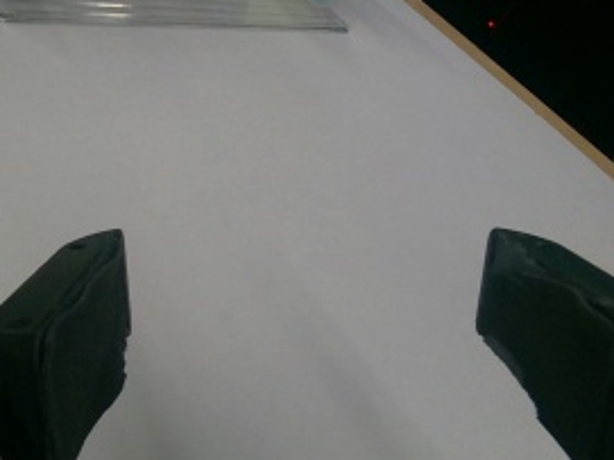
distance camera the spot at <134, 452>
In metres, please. 0.13 m
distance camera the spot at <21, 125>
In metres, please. 0.19 m
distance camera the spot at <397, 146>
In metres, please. 0.30 m
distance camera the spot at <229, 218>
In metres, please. 0.20 m
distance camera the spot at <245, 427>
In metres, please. 0.15 m
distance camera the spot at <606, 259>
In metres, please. 0.32 m
